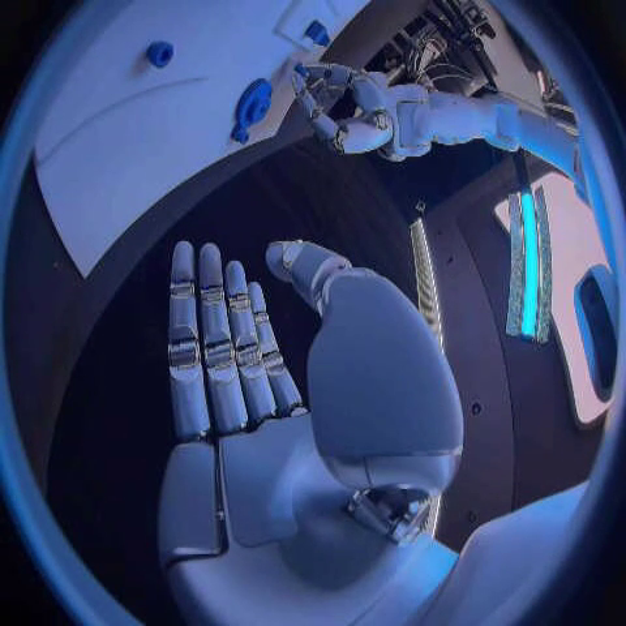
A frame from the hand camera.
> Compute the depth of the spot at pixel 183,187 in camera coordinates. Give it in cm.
17.0 cm
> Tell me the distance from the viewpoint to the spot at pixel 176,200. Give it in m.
0.166 m
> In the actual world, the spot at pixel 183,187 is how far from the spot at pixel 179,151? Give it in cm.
5.5 cm
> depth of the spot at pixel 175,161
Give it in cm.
12.7 cm
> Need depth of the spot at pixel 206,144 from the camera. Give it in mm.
154 mm
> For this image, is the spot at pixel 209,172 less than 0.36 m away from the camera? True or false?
true
